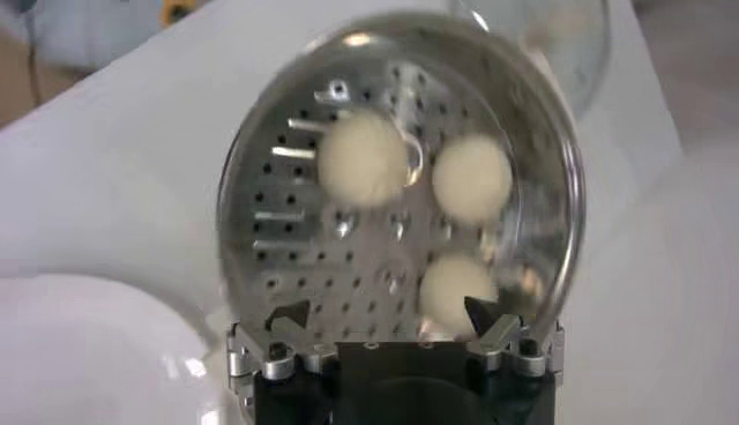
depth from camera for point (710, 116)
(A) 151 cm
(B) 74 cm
(B)
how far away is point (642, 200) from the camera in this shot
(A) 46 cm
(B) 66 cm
(B)
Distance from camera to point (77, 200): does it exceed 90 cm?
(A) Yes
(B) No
(B)
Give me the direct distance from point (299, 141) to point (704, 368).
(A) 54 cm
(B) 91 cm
(A)
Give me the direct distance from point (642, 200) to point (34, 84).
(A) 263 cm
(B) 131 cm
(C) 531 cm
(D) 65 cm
(B)
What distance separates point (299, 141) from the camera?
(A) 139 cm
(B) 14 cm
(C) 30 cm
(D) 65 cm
(C)
